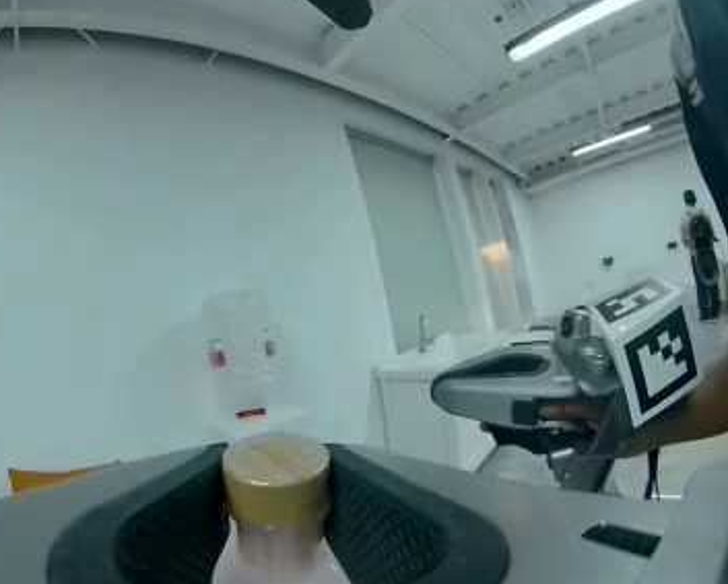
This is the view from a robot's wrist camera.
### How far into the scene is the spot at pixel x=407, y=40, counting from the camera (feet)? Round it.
The camera is 7 feet from the spot at pixel x=407, y=40.

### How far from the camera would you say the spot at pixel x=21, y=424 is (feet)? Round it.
The depth is 2 feet.

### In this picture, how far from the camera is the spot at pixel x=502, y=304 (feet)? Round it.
13 feet, roughly.

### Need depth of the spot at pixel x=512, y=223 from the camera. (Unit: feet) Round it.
Close to 15 feet.

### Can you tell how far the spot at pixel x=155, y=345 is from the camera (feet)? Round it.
I'd estimate 3 feet.

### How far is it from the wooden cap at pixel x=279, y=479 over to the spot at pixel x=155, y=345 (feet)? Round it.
I get 4 feet.

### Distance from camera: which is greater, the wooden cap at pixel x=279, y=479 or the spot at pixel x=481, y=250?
The spot at pixel x=481, y=250 is farther.

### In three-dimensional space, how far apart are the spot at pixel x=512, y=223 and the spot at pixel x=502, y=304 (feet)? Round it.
roughly 5 feet

